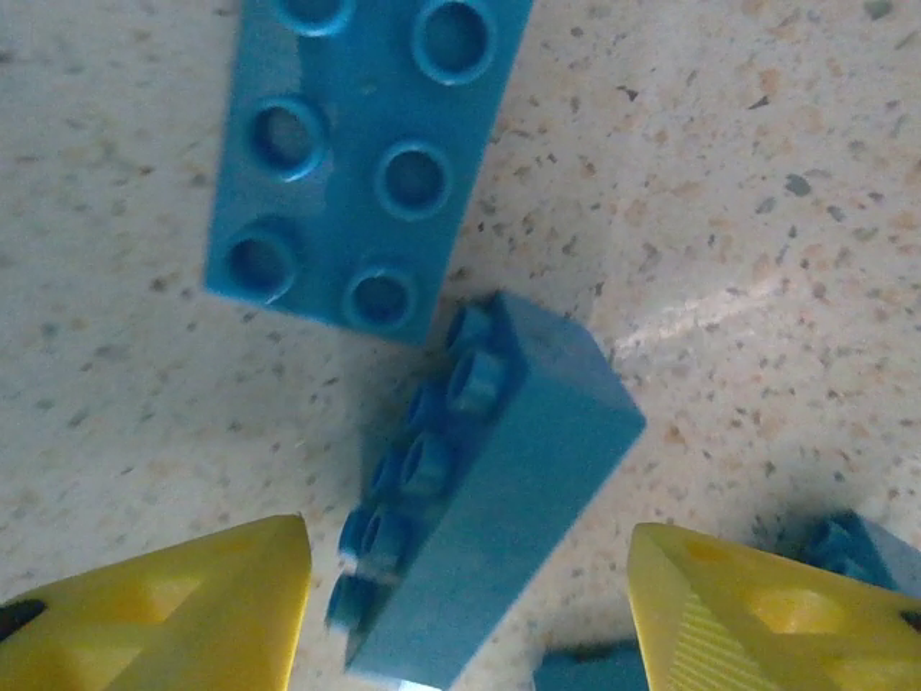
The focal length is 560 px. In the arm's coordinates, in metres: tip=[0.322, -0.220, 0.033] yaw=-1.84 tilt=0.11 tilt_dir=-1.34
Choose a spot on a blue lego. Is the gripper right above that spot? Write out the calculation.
Blue lego: at (510, 439)
Where the gripper would land: (468, 550)
Offset right in the picture ≈ 0.005 m
Offset up in the picture ≈ 0.026 m
Picture right, in the arm's axes = (cos(yaw), sin(yaw)) = (cos(-1.84), sin(-1.84)) = (-0.266, -0.964)
Picture up, in the arm's axes = (-sin(yaw), cos(yaw)) = (0.964, -0.266)
Move = offset right × picture right + offset up × picture up = 0.005 × (-0.266, -0.964) + 0.026 × (0.964, -0.266) = (0.024, -0.012) m
Goal = tip + move = (0.322, -0.220) + (0.024, -0.012) = (0.346, -0.232) m
Length of the move = √(0.024² + (-0.012)²) = 0.027 m
Lined up (within 0.02 m)? 0.027 ≥ 0.02, so no
